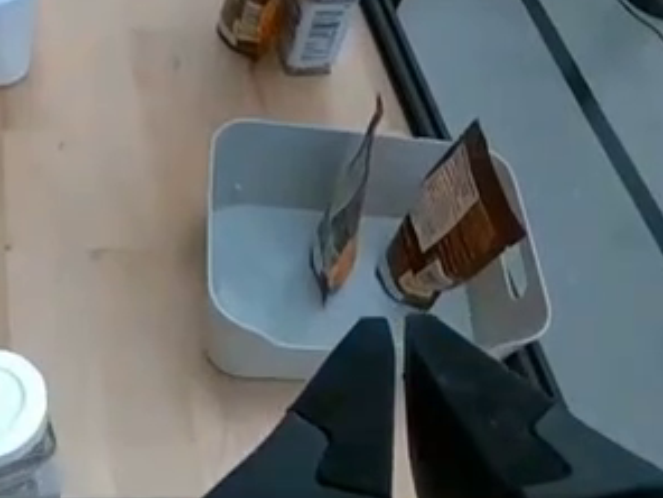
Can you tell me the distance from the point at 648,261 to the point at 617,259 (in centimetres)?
9.1

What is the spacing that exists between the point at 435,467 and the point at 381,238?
428 mm

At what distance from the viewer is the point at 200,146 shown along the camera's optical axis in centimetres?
51.1

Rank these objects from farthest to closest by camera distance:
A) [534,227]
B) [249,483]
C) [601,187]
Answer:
[601,187] > [534,227] > [249,483]

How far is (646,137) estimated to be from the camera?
198.4cm

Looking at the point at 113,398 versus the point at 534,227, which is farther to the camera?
the point at 534,227

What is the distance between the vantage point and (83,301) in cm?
42.7

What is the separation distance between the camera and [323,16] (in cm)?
52.7

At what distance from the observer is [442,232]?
0.436 m

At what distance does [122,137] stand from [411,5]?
1682 millimetres

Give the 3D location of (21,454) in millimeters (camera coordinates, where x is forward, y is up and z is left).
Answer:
(285, -81, 123)

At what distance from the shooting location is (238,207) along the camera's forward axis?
0.486 metres

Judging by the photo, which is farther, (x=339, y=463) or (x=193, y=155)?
(x=193, y=155)

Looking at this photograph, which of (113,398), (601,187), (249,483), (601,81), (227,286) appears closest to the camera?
(249,483)

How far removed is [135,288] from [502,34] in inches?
72.53

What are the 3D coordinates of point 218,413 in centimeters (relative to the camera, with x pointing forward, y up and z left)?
(41.5, -9.3, 6.5)

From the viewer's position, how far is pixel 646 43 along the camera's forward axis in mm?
2235

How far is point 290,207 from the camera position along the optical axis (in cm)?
49.8

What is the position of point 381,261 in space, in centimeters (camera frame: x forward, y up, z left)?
(48.9, -0.8, -3.3)

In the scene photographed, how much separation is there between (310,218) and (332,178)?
36 millimetres

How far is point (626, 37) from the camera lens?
2.228 m

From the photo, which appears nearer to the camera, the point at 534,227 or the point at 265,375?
the point at 265,375

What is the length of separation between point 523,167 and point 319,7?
1364 millimetres
